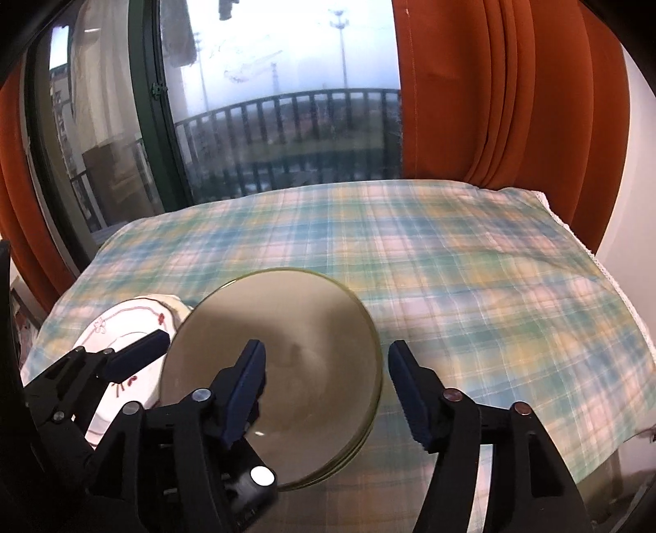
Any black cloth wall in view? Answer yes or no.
no
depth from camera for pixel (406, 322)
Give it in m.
approx. 0.247 meters
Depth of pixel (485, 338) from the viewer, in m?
approx. 0.218 meters
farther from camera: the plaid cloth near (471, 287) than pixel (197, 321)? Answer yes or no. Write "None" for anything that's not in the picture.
yes
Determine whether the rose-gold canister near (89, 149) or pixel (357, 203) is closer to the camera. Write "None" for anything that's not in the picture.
None
